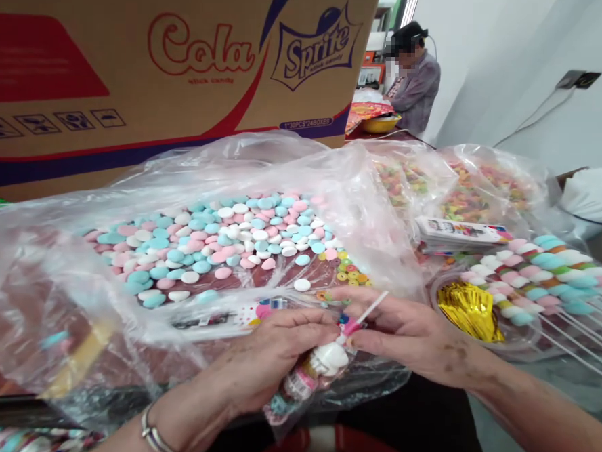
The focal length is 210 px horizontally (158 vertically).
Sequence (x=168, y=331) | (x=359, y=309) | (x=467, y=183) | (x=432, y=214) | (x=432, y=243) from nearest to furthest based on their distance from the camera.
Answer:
(x=359, y=309) → (x=168, y=331) → (x=432, y=243) → (x=432, y=214) → (x=467, y=183)

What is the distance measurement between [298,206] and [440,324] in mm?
274

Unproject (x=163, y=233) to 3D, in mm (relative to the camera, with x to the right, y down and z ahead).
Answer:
(-225, 17, 364)

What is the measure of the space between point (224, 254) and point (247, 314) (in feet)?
0.422

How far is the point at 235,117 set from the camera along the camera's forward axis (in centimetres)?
40.8

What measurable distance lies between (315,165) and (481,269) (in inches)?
14.33

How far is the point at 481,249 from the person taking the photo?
361mm

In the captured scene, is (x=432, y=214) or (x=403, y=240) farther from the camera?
(x=432, y=214)

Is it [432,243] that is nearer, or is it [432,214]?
[432,243]

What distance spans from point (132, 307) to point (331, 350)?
0.237 meters

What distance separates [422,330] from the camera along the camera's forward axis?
0.551 feet

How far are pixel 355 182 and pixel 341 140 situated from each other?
348 millimetres

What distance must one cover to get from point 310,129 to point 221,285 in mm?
483

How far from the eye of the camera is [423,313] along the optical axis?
0.174 m

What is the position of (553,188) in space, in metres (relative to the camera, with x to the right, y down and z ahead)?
(0.478, -0.094, 0.374)

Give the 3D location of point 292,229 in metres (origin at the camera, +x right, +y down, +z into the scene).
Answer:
(-0.014, 0.009, 0.396)

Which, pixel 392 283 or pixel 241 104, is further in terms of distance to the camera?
pixel 241 104

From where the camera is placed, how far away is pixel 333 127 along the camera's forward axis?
52.5 centimetres

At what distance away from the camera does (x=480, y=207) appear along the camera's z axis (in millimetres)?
437

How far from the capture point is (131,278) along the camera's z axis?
0.321 m

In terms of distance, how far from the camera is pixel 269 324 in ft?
0.612

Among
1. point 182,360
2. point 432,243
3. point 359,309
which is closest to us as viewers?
point 359,309

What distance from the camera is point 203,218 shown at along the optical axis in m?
0.364
